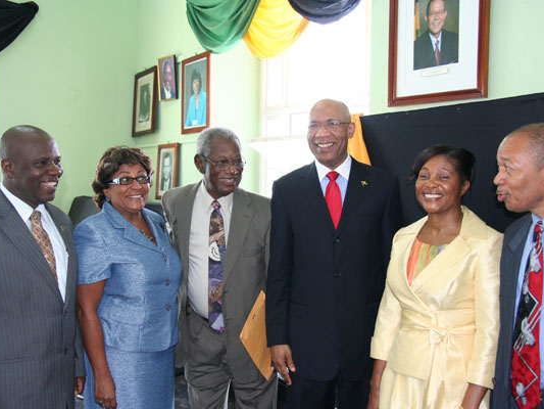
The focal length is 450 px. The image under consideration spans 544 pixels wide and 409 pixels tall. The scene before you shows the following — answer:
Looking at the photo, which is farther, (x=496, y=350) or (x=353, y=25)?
(x=353, y=25)

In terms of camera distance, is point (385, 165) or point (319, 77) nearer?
point (385, 165)

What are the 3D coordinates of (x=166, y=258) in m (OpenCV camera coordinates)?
(-0.46, 0.23, 1.96)

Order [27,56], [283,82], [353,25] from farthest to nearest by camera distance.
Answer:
[27,56] > [283,82] > [353,25]

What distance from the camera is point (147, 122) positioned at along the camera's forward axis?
5861 millimetres

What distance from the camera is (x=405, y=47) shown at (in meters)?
2.83

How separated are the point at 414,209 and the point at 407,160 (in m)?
0.27

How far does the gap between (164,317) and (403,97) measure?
1984mm

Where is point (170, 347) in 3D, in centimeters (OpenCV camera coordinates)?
(-45, 64, 202)

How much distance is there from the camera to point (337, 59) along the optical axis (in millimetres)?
3989

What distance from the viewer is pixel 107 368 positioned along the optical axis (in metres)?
1.83

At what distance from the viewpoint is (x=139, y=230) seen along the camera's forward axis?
1.98m

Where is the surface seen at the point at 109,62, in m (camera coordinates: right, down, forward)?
(-2.18, -1.90, 6.05)

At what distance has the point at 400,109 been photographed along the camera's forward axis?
292 cm

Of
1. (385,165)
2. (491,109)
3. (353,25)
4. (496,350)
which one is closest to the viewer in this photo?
(496,350)

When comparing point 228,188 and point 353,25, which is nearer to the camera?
point 228,188

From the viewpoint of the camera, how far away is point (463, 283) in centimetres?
156

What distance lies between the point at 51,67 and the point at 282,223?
4921 mm

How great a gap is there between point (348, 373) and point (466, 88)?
1.74 m

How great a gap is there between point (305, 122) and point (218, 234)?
8.10ft

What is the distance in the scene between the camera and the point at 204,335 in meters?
2.15

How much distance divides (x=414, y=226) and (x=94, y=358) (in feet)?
4.57

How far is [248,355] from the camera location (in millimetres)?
2119
